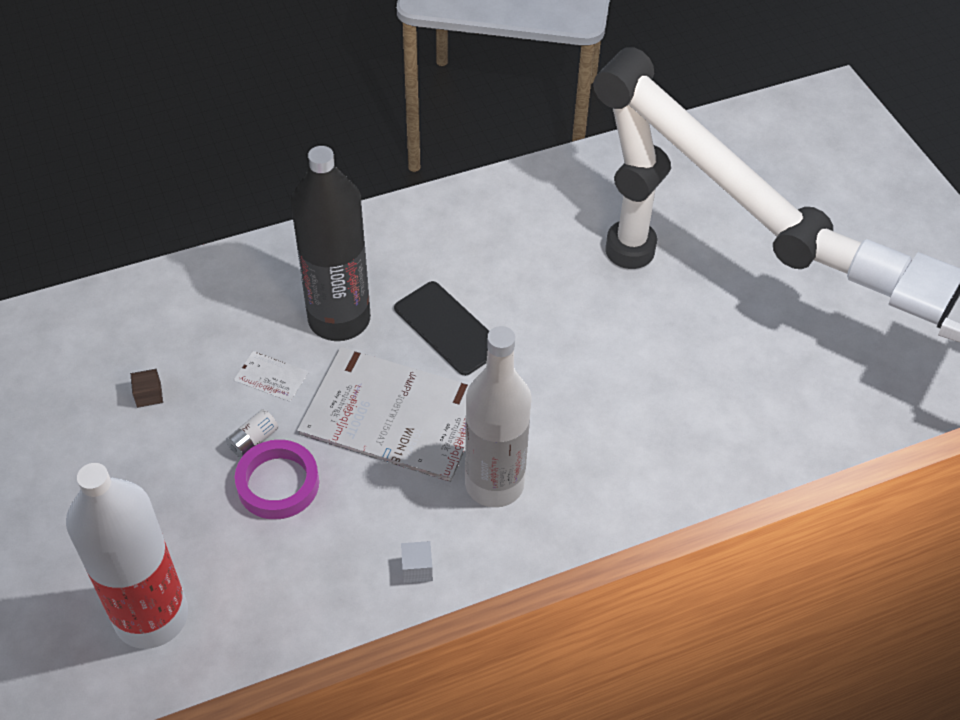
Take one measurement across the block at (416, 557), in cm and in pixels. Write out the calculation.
True size ≈ 4.8 cm
Edges: (415, 542), (418, 581)
Size in the image = sqrt((418 - 415)^2 + (581 - 542)^2) = 39 px
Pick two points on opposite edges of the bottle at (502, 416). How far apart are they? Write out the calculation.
True size ≈ 7.3 cm
Edges: (466, 416), (529, 417)
Size in the image = sqrt((529 - 466)^2 + (417 - 416)^2) = 63 px
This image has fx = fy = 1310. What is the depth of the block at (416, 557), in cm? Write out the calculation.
Distance = focal length * true size / size in the image = 1310 * 4.8 / 39 = 161.2 cm
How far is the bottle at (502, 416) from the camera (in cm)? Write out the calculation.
Distance = focal length * true size / size in the image = 1310 * 7.3 / 63 = 151.8 cm
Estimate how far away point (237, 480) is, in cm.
163.3
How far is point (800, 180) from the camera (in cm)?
199.4
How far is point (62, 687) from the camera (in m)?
1.494
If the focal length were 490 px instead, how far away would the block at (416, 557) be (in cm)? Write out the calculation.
Distance = focal length * true size / size in the image = 490 * 4.8 / 39 = 60.3 cm
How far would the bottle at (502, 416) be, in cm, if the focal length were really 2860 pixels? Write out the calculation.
Distance = focal length * true size / size in the image = 2860 * 7.3 / 63 = 331.4 cm
